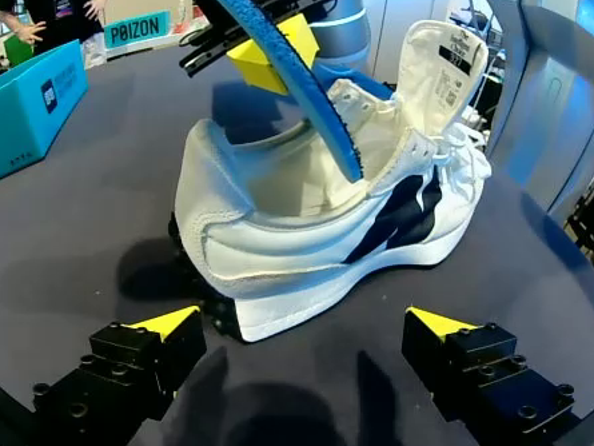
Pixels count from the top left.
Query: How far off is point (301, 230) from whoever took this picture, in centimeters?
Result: 12.5 centimeters
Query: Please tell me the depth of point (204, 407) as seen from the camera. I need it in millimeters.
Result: 137 millimeters
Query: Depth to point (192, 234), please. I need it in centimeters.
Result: 12.4 centimeters
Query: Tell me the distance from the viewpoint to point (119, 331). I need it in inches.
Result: 2.7 inches
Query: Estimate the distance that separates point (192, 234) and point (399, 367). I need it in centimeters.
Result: 15.0 centimeters
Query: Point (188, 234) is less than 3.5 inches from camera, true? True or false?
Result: false
